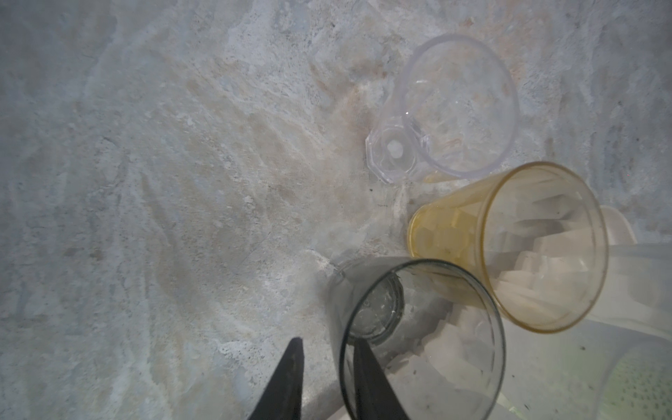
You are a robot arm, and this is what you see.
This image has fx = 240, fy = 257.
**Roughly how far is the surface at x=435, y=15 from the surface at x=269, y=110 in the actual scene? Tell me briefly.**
Roughly 15.8 centimeters.

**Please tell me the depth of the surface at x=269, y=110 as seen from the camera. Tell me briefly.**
Depth: 16.6 centimeters.

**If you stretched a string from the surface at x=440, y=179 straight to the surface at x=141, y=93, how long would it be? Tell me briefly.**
21.1 centimeters or so.

